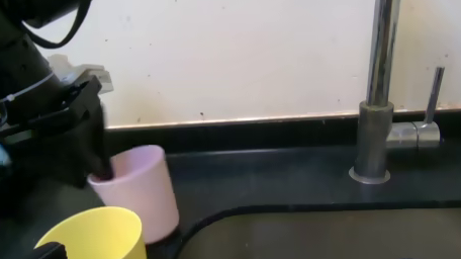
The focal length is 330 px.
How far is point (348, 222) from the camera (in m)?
0.355
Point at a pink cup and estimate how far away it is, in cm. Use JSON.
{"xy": [139, 190], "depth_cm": 30.8}
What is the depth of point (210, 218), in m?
0.371
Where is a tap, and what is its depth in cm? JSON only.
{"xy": [383, 135], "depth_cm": 37.1}
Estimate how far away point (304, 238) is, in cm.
34.7
